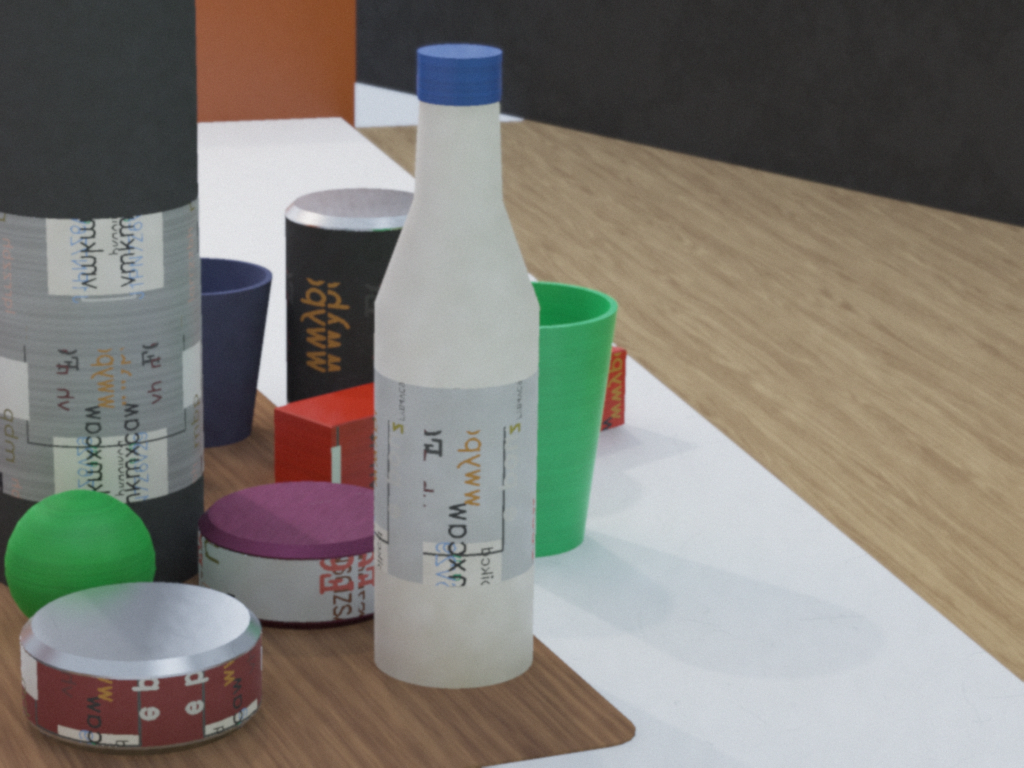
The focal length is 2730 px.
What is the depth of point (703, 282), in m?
4.570
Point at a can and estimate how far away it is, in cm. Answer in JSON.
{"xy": [293, 553], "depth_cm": 104.5}
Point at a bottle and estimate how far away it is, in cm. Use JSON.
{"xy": [455, 401], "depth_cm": 97.2}
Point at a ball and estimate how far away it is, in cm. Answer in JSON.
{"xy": [75, 548], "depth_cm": 101.5}
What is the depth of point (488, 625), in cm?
100.0
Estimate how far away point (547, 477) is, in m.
1.130
